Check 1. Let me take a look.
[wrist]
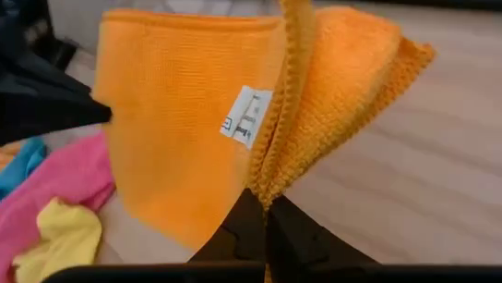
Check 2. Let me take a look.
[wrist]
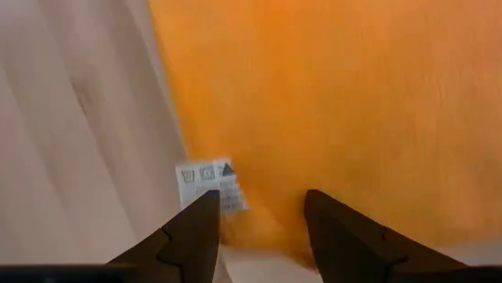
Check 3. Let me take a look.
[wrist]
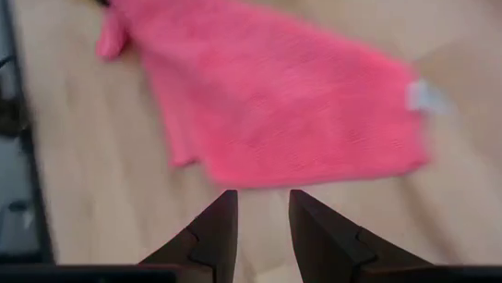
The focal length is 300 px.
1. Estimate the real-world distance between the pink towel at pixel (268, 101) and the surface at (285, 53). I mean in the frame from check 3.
4.7 cm
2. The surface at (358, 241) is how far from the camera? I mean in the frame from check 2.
7.0 cm
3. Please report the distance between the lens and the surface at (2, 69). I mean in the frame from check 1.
17.7 cm
